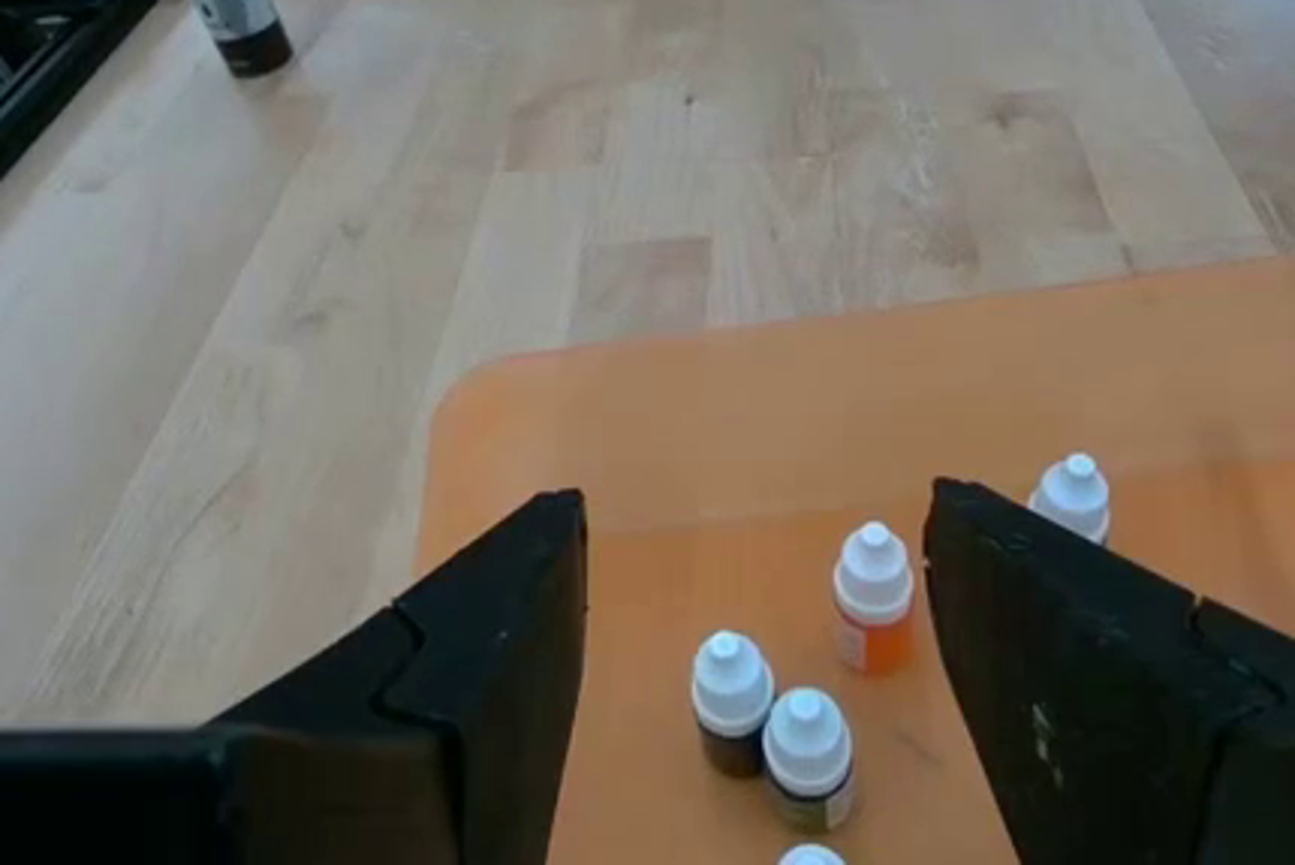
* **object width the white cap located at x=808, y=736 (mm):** 17
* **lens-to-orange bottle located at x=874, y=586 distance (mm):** 210
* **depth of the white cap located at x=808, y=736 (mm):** 189
